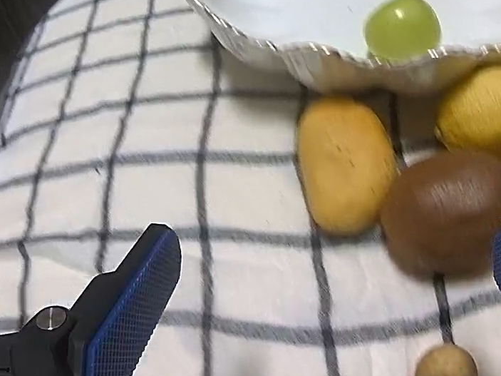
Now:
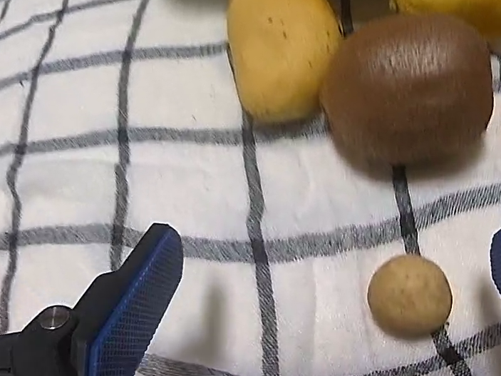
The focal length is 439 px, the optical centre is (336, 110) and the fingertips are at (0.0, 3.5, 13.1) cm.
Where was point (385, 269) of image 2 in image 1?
[429, 356]
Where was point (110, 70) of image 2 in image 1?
[185, 170]
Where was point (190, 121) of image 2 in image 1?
[264, 225]
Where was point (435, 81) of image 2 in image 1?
[475, 216]
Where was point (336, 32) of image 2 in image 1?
[392, 158]
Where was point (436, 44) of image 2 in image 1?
[476, 186]
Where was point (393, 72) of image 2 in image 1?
[443, 209]
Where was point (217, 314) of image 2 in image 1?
out of view
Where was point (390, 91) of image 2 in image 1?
[440, 224]
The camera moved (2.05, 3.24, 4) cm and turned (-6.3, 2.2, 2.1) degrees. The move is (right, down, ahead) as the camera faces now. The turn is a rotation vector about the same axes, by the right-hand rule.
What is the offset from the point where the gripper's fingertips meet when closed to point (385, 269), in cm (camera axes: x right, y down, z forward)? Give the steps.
Same point in image 1: (429, 356)
Lens distortion: too large to triangulate
Depth ≈ 13.1 cm
Right of the camera ≈ 1.5 cm
Down from the camera ≈ 5.0 cm
Offset = (right, down, depth) - fingertips = (1.5, 5.0, 13.1) - (0.0, 3.5, 13.1) = (1.5, 1.5, 0.0) cm
Would closing now pinch that exact spot? maybe
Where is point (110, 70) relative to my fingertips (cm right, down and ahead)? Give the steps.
Same point in image 1: (185, 170)
Lens distortion: too large to triangulate
Depth ≈ 20.7 cm
Right of the camera ≈ -11.8 cm
Down from the camera ≈ -2.1 cm
Offset = (right, down, depth) - fingertips = (-11.8, -2.1, 20.7) - (0.0, 3.5, 13.1) = (-11.8, -5.6, 7.6) cm
Would closing now pinch that exact spot? no
